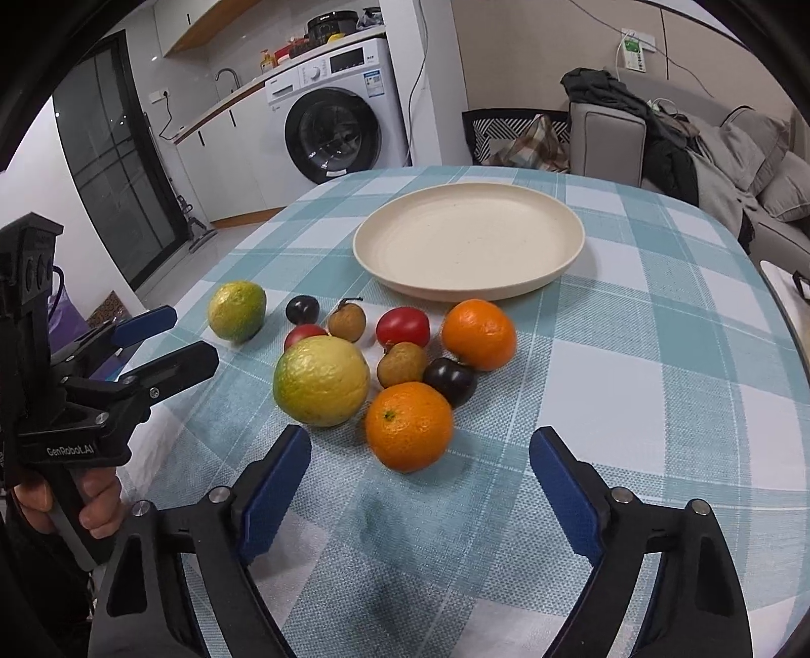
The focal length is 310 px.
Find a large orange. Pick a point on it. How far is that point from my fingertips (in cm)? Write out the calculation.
Where the fingertips would meet: at (421, 435), depth ≈ 12.9 cm
Large orange: at (409, 421), depth ≈ 12.3 cm
Forward = object depth − fingertip depth = 12.3 − 12.9 = -0.6 cm
Right of the fingertips ≈ -0.5 cm
Down from the fingertips ≈ -0.8 cm
Distance = √(forward² + right² + down²) = √((-0.6)² + (-0.5)² + (-0.8)²) = 1.1 cm
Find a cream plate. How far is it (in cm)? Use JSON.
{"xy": [456, 241], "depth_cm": 26.4}
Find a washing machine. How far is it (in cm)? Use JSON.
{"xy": [338, 101], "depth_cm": 87.7}
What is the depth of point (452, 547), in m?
0.11
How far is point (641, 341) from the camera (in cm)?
16.5
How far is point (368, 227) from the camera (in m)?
0.27
